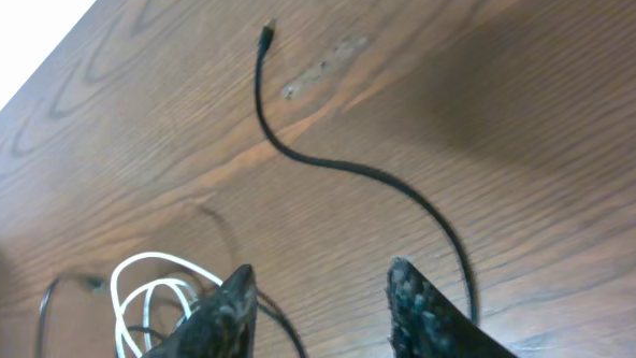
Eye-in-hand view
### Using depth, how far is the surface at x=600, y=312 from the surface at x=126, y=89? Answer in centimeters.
47 cm.

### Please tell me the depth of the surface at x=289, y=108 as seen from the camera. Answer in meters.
0.29 m.

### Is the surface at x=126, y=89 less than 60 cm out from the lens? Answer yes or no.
Yes.

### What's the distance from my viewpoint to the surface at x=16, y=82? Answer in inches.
21 in.

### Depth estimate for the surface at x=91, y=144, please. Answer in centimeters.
43 cm.

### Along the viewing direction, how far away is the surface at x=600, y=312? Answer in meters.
0.18 m.

